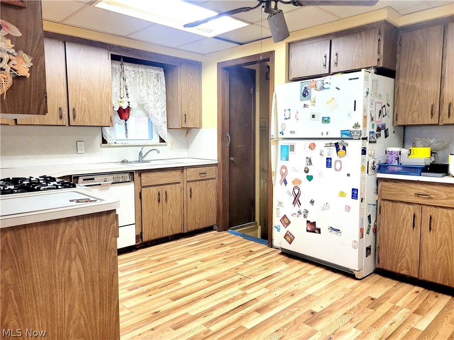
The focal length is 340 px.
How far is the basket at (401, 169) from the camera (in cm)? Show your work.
Endpoints: (378, 168), (424, 170)
Real size ≈ 38.4 cm
Size in pixels = √((424 - 378)² + (170 - 168)²) = 46 px
Depth = focal length · real size / size in pixels = 340 · 38.4 / 46 = 283.8 cm
